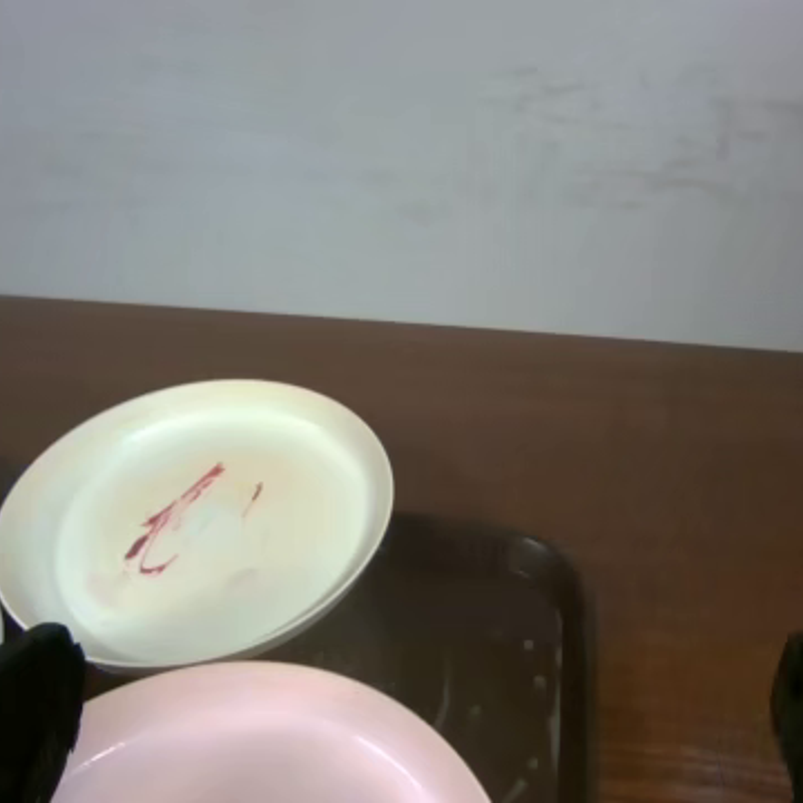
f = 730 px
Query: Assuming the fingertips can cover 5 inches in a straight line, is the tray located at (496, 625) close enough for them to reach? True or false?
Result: False.
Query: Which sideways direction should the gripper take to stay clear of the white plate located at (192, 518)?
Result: Right.
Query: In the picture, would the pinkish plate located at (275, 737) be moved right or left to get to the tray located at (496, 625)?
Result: Right.
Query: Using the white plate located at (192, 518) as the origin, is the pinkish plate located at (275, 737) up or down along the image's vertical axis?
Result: Down.
